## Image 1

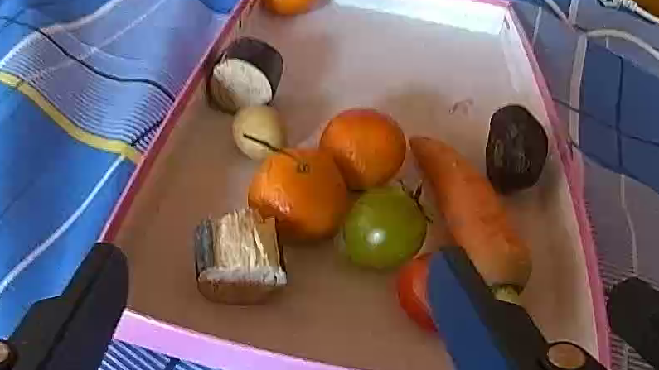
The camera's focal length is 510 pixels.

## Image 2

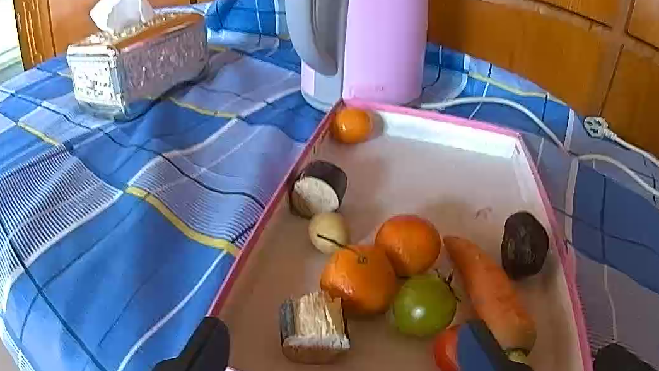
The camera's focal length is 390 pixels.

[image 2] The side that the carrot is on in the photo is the right.
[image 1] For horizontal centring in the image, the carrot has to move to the left.
